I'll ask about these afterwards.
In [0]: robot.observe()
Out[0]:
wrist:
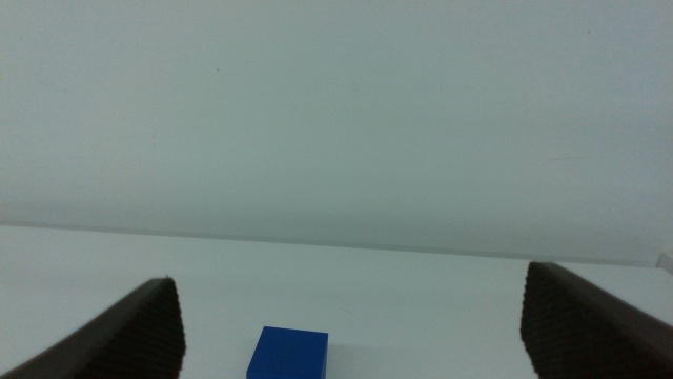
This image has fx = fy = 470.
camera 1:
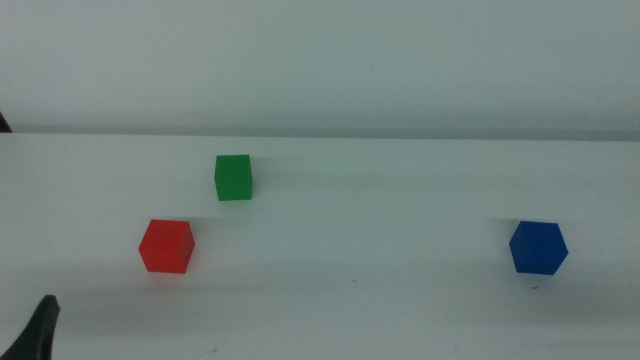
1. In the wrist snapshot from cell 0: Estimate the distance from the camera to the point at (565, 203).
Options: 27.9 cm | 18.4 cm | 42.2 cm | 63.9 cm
63.9 cm
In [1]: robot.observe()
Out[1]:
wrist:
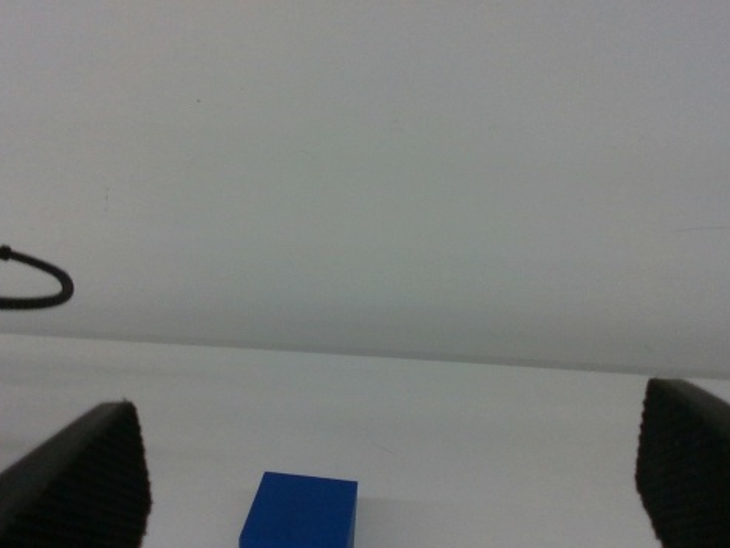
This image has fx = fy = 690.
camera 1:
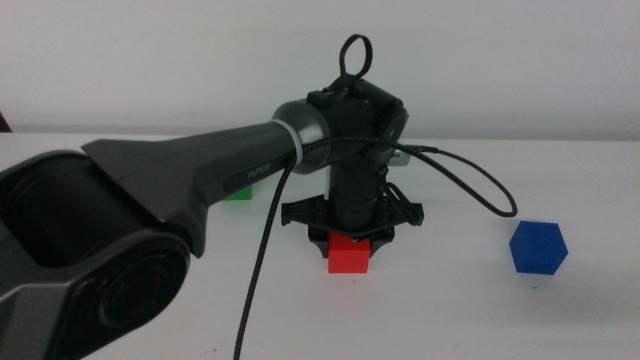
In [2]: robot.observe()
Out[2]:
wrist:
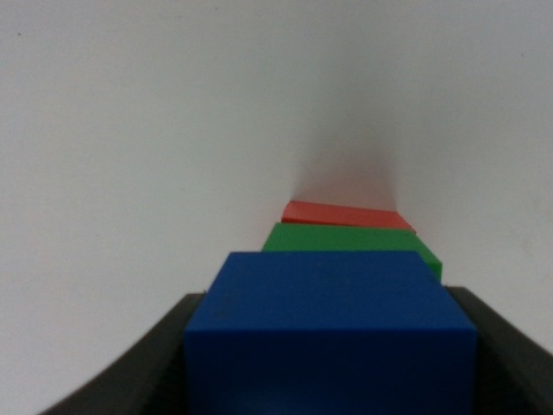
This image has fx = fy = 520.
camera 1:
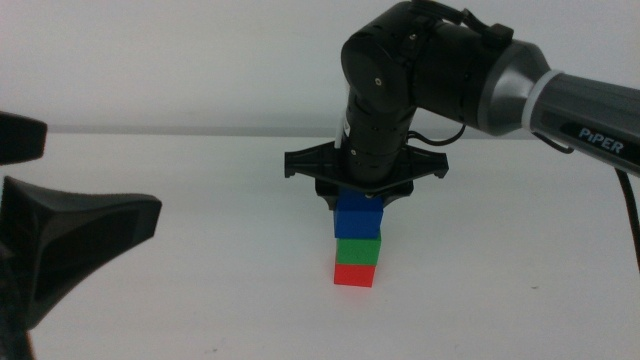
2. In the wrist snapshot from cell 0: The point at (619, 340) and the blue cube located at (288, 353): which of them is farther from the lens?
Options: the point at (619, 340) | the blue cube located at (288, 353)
the blue cube located at (288, 353)
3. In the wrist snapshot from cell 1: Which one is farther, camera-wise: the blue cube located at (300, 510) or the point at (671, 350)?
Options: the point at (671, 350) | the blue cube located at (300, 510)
the point at (671, 350)
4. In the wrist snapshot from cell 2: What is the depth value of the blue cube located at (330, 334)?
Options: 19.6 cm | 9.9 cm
9.9 cm
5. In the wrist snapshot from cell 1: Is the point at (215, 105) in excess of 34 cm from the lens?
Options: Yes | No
Yes
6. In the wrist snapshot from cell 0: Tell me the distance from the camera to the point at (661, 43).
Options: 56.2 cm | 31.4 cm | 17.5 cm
56.2 cm
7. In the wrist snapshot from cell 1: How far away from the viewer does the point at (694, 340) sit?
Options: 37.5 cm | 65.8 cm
65.8 cm
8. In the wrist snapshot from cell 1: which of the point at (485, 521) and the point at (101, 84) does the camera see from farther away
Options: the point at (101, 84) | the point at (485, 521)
the point at (101, 84)
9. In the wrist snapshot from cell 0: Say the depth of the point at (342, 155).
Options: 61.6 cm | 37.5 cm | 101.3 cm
61.6 cm
